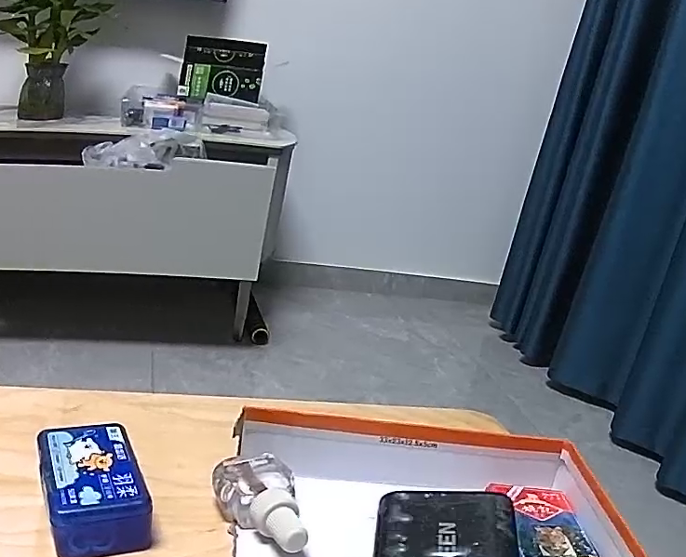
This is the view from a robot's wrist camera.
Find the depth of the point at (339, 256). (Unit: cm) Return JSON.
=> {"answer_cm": 192.0}
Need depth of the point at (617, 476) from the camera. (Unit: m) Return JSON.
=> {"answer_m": 1.260}
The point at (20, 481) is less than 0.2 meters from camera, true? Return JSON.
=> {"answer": false}
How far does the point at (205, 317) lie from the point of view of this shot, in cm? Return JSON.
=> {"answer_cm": 161.4}
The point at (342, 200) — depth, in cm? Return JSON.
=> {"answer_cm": 186.0}
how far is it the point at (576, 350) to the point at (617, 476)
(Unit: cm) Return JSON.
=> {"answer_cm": 37.3}
